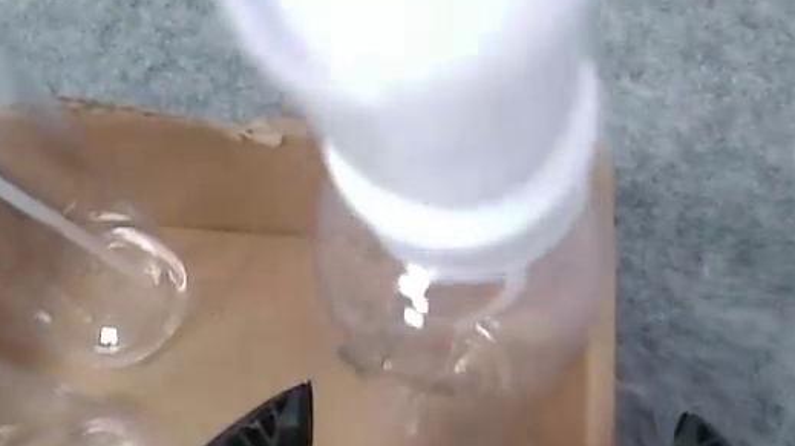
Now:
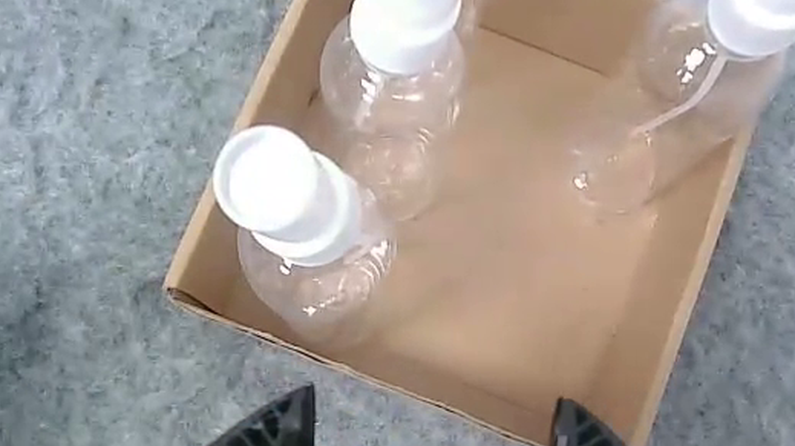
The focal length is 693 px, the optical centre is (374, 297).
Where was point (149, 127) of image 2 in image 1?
out of view
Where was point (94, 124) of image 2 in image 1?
out of view
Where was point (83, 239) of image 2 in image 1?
out of view
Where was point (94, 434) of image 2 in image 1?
out of view
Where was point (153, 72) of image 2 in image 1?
out of view
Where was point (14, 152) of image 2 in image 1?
out of view
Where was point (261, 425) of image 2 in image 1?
on the gripper
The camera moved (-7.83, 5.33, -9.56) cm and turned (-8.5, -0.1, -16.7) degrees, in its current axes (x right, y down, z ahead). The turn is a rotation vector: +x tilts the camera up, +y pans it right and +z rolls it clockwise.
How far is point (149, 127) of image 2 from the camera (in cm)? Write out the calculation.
Same point in image 1: out of view, so can't triangulate
Depth by eye ≈ 29.2 cm
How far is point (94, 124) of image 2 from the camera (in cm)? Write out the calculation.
Same point in image 1: out of view, so can't triangulate
Depth by eye ≈ 29.3 cm
